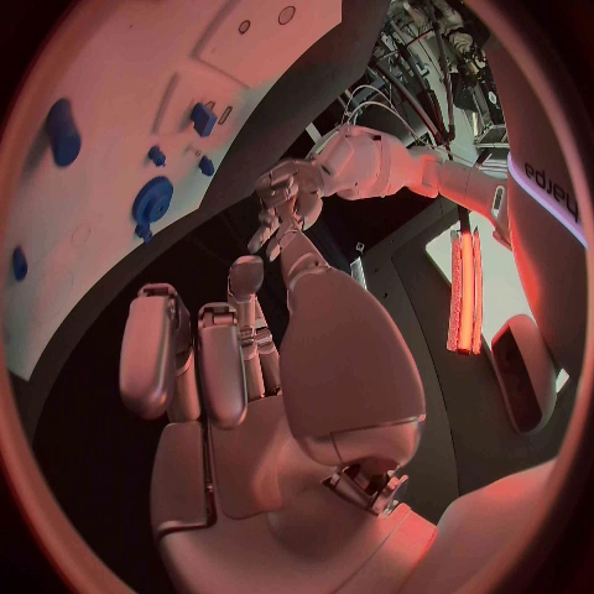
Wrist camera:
In this image, the depth of point (x=175, y=146) is roughly 13.0 centimeters.
In camera coordinates, point (x=272, y=149) has a depth of 42.7 centimeters.
The distance from the camera to point (x=428, y=290) is 152.5 centimeters.
The real-world distance between point (x=175, y=146) and point (x=171, y=168) is approximately 3.1 centimeters.
